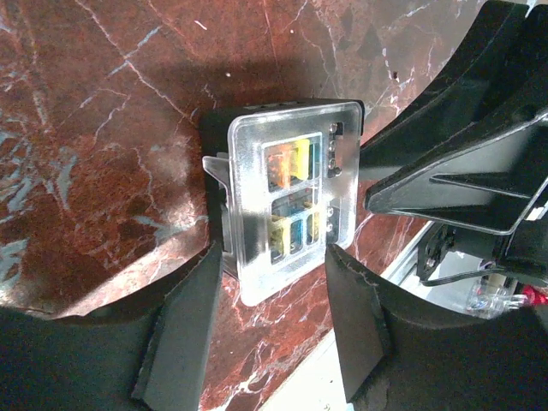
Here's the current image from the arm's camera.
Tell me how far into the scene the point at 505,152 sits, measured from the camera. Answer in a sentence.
In camera coordinates, the point at 505,152 has a depth of 16.2 centimeters.
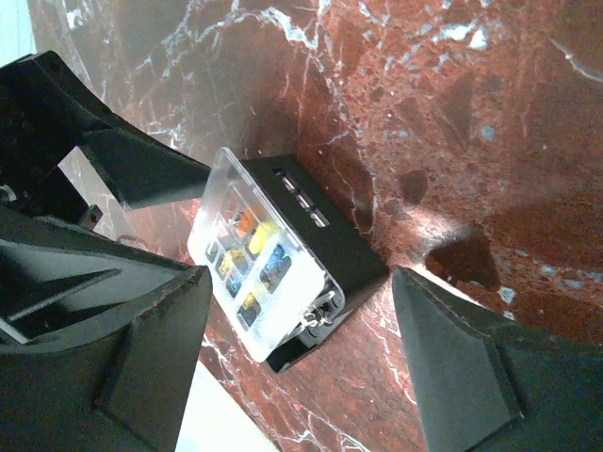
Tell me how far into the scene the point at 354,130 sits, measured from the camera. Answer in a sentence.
In camera coordinates, the point at 354,130 has a depth of 16.4 centimeters.
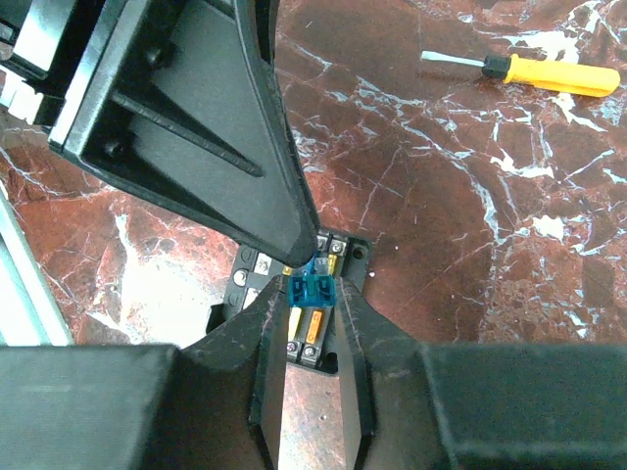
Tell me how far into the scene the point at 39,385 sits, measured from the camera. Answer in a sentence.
In camera coordinates, the point at 39,385 has a depth of 3.2 centimeters.
